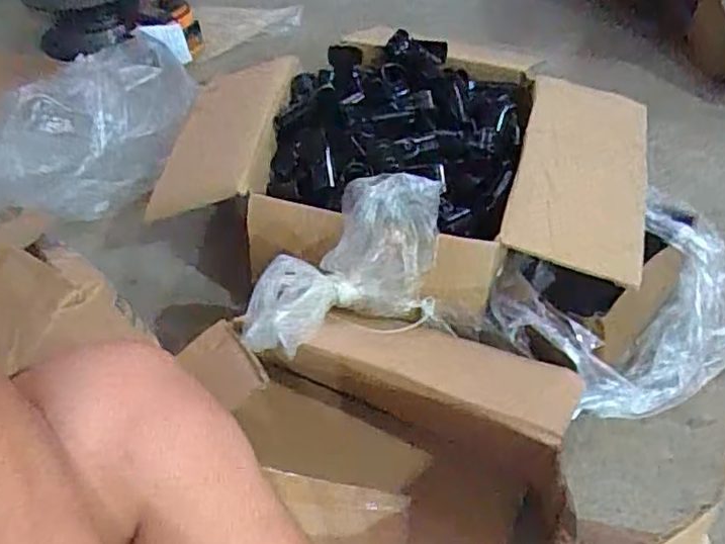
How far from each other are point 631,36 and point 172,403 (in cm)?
105.0

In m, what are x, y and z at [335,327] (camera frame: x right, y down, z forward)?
(-0.026, 0.053, 0.629)

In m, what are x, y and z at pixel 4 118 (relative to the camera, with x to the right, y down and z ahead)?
(-0.452, -0.194, 0.817)

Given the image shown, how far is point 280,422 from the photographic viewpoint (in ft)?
2.307

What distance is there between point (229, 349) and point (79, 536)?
0.254 metres

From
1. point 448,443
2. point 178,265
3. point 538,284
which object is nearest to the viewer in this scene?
point 448,443

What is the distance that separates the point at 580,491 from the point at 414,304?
0.760 feet

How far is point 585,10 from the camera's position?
3.843 feet

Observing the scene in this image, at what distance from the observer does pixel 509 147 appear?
0.758m

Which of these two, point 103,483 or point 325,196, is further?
point 325,196

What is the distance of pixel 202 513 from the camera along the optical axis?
39.0cm

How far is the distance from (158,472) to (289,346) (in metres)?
0.187

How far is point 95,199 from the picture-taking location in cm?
89.9

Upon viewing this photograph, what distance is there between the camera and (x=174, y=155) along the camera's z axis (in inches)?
36.01

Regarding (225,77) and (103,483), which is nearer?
(103,483)

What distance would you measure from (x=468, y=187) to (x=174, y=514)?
1.589 feet

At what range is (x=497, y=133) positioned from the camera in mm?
757

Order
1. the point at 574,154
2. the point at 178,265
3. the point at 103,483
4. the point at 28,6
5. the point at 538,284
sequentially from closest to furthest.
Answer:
1. the point at 103,483
2. the point at 538,284
3. the point at 574,154
4. the point at 178,265
5. the point at 28,6

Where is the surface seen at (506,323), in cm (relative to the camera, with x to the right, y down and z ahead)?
(13.9, 4.9, 63.4)

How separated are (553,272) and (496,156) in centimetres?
17.3

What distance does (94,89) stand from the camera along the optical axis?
0.920m

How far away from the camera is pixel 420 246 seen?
64.4 cm

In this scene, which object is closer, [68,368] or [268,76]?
[68,368]
